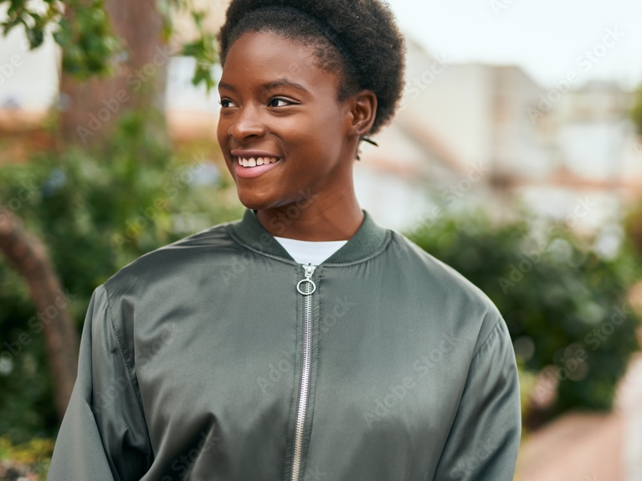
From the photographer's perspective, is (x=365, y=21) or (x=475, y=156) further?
(x=475, y=156)

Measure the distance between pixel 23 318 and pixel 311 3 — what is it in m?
2.93

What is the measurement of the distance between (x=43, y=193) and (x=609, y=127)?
26.6 metres

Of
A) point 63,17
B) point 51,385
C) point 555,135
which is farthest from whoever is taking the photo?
point 555,135

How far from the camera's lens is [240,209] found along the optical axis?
460 cm

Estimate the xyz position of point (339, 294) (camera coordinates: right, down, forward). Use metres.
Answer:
(0.04, 0.12, 1.73)

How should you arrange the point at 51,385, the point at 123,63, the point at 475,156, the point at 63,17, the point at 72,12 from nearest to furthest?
the point at 63,17 < the point at 72,12 < the point at 51,385 < the point at 123,63 < the point at 475,156

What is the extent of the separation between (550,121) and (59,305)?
3376cm

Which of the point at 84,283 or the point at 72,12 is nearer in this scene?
the point at 72,12

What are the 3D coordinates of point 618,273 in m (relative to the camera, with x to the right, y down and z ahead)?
(1.96, 0.22, 5.32)

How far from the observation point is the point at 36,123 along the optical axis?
17.3 ft

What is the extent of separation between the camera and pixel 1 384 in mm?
3873

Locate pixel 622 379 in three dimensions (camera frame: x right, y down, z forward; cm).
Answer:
(194, 90, 521)

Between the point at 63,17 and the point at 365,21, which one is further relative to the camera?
the point at 63,17

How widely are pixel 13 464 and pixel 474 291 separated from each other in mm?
1779

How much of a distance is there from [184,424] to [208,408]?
0.18 feet

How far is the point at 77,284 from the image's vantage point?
411cm

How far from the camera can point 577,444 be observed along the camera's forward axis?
14.3 ft

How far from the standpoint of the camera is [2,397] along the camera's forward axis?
12.4 feet

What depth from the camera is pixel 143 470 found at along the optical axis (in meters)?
1.76

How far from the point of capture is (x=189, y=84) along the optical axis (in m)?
3.26

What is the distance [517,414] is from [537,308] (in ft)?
11.4

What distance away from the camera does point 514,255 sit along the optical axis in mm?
5146
